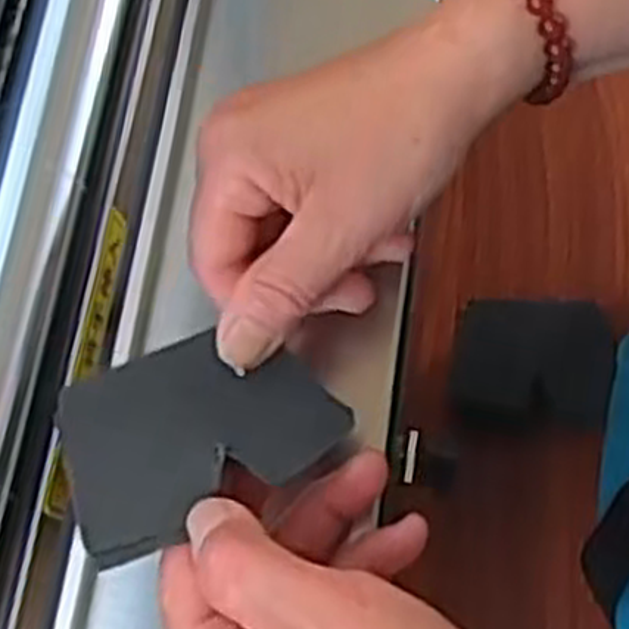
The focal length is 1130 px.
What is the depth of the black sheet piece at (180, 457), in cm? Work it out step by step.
Edges: (74, 518), (351, 409)
Real size ≈ 8.9 cm
Size in the image = √((351 − 74)² + (518 − 409)²) = 298 px
Depth = focal length × real size / size in the image = 1130 × 8.9 / 298 = 33.7 cm
